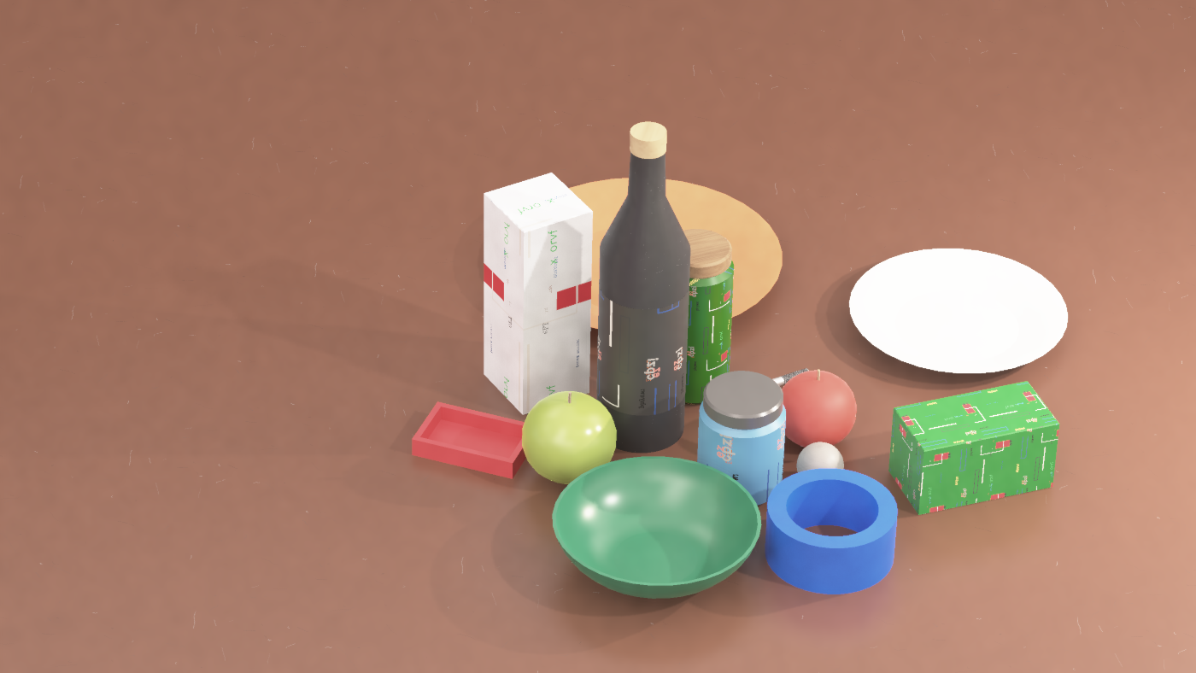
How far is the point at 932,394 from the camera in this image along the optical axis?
3261 millimetres

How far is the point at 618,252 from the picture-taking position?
10.109 feet

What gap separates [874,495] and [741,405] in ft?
0.43

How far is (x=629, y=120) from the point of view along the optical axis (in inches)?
142.52

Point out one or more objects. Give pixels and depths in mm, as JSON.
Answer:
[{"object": "tray", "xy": [471, 440], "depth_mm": 3191}]

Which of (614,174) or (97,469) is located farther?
(614,174)

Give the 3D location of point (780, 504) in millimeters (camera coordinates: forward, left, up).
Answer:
(3052, -150, -138)

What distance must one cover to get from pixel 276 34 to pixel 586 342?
26.88 inches

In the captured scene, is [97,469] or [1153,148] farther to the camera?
[1153,148]

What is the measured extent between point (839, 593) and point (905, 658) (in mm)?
93

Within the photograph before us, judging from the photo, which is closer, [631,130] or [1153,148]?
[631,130]

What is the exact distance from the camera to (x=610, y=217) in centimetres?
346.7

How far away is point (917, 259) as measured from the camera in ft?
11.15

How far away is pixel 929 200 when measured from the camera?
351.4cm

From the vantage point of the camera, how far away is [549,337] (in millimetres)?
3194

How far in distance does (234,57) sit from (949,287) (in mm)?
787

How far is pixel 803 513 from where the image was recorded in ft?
10.15

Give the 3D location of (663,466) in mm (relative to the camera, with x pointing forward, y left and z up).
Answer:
(3107, -55, -109)
